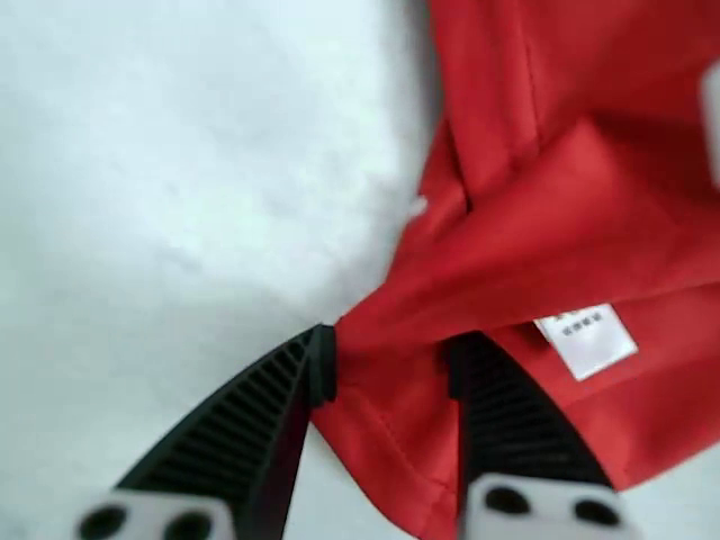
the surface at (702, 266) depth from viewpoint (centimetres): 11.2
measured depth of the surface at (37, 203) (centimetres): 13.1
the surface at (249, 221) distance from viewpoint (centimetres): 13.2
true distance the surface at (663, 303) to the surface at (249, 221) (centimetres): 10.8
distance from camera to the surface at (663, 303) (centimetres): 13.1
distance camera to the surface at (637, 222) (centimetres): 11.8
